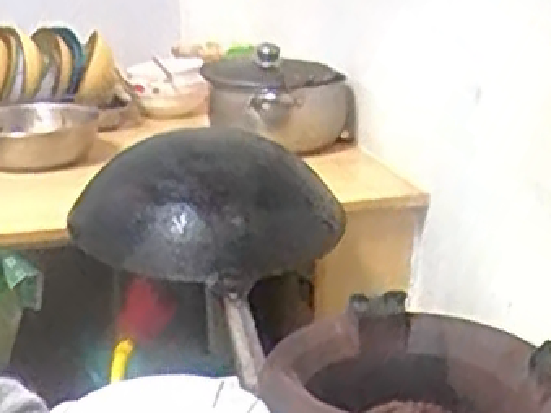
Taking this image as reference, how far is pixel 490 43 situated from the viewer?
1.03 m

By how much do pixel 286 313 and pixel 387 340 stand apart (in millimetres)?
438

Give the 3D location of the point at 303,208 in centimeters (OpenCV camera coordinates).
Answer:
(3.3, 0.3, 114.0)

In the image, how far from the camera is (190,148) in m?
1.19

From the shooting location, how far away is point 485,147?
1.13 meters

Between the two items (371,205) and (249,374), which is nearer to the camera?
(249,374)

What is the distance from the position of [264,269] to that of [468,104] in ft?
1.00

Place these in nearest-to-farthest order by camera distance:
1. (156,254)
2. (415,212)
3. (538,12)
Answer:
(538,12) → (156,254) → (415,212)

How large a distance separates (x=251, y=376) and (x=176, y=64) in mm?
984

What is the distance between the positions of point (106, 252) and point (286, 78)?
38.5 centimetres

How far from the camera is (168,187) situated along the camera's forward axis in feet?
3.59

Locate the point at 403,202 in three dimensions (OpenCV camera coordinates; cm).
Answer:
(17.4, -0.5, 131.1)

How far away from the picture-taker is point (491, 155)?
1121mm

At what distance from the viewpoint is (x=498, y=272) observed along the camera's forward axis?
3.689 feet

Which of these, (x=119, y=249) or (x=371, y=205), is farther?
(x=371, y=205)

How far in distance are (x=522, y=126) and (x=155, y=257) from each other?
1.396ft

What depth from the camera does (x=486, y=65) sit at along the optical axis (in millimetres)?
1060

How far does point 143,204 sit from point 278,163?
177 millimetres

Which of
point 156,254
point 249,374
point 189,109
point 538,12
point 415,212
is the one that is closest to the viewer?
point 538,12

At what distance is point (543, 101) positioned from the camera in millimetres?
946

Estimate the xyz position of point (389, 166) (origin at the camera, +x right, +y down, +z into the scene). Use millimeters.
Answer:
(161, -56, 1370)

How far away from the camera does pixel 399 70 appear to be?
130.2 centimetres

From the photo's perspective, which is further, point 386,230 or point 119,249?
point 386,230
